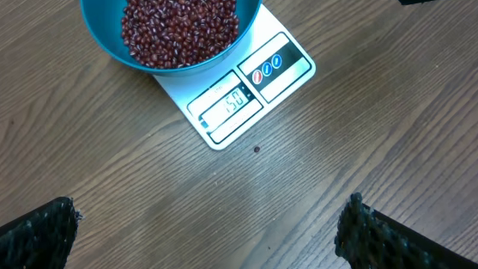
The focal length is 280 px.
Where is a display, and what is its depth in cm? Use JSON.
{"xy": [234, 100], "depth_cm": 31.0}
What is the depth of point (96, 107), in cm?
33.5
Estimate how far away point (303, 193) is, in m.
0.302
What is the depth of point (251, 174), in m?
0.309
